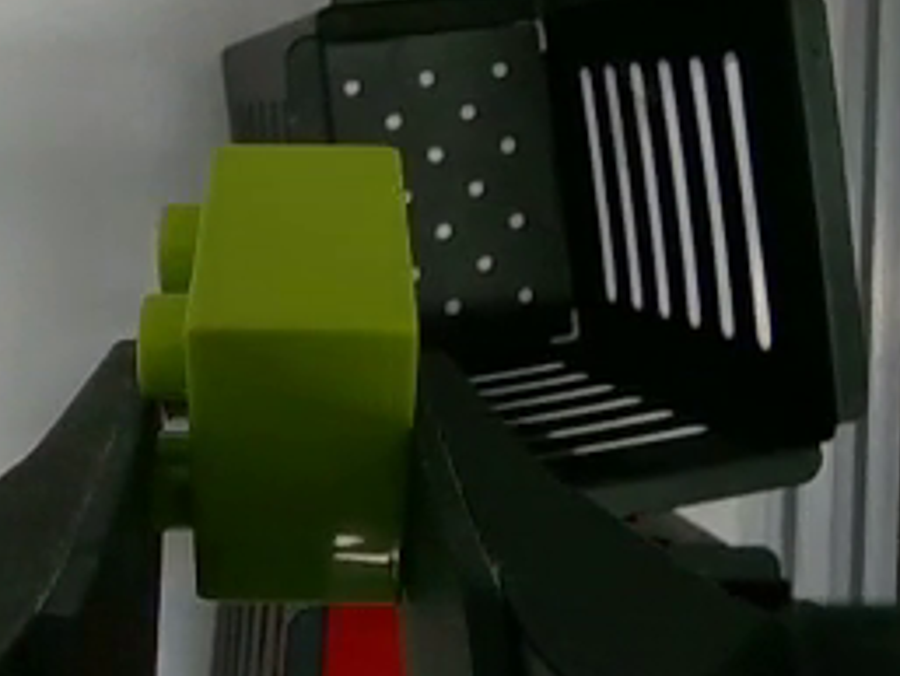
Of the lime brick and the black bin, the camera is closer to the lime brick.
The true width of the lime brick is 2.5 cm.
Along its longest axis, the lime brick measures 4.4 cm.
